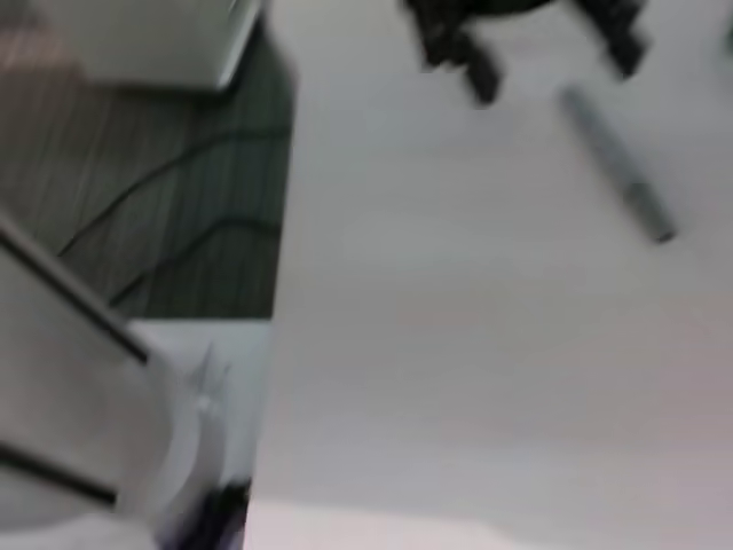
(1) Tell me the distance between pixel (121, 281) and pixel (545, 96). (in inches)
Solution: Best guess: 40.3 inches.
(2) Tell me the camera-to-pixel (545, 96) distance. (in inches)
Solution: It's about 17.0 inches away.
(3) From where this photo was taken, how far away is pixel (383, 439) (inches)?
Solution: 13.1 inches, roughly.
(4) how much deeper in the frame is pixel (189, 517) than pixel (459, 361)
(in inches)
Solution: Approximately 17.9 inches.
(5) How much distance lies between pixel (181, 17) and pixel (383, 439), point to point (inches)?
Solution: Around 41.1 inches, point to point.
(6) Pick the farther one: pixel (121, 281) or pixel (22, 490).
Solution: I'd go with pixel (121, 281).
